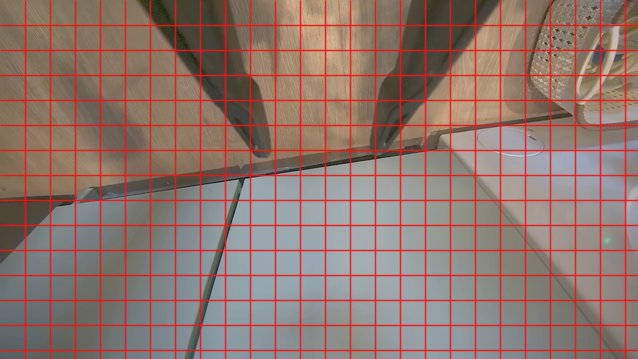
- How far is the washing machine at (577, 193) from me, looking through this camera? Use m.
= 0.340
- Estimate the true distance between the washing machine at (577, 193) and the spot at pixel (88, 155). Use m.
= 0.940
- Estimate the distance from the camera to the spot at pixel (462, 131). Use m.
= 0.526
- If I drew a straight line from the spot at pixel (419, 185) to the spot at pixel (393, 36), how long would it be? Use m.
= 0.268
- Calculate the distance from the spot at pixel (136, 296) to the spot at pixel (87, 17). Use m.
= 0.453
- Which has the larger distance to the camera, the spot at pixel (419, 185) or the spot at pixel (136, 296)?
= spot at pixel (419, 185)
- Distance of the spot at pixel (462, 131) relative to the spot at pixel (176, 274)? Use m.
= 0.601
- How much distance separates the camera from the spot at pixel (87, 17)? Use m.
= 0.382
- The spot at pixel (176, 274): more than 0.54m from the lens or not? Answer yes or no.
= no
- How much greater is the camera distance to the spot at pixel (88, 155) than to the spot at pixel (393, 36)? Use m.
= 0.118
